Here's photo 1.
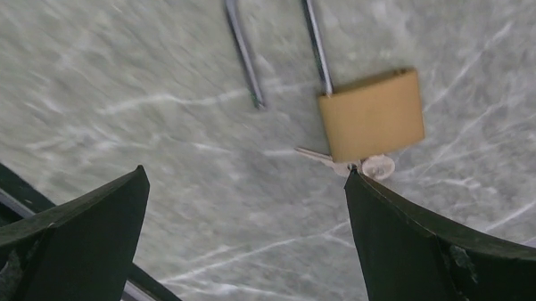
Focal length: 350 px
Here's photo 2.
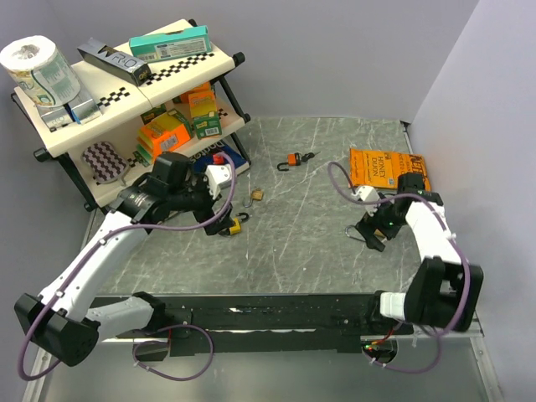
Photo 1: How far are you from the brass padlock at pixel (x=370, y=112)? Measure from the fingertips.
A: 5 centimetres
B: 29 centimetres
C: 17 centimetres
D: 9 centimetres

D

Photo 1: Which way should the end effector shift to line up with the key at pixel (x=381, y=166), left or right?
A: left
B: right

B

